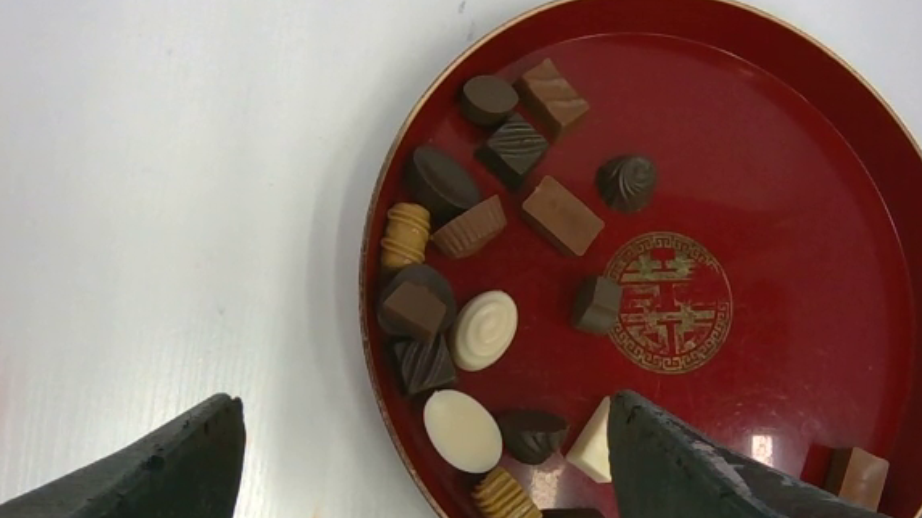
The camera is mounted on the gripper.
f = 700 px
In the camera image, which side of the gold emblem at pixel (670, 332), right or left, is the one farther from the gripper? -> right
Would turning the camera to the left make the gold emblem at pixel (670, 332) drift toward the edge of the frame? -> yes
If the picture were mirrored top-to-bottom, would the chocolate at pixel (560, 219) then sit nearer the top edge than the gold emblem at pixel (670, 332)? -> no
